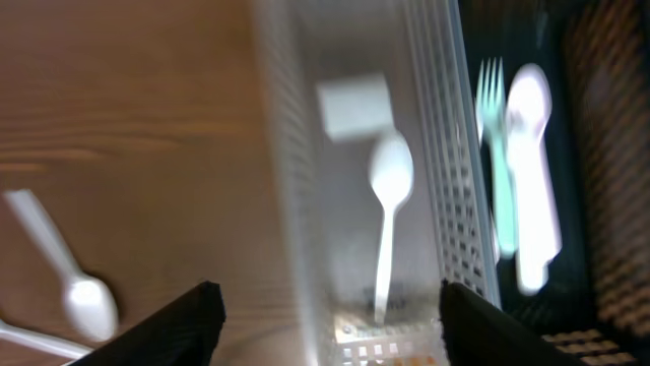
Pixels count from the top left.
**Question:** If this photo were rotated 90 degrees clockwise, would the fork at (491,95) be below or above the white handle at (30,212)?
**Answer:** below

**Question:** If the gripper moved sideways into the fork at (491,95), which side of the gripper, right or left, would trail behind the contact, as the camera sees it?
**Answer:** left

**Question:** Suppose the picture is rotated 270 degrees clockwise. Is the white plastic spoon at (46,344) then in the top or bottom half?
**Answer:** bottom

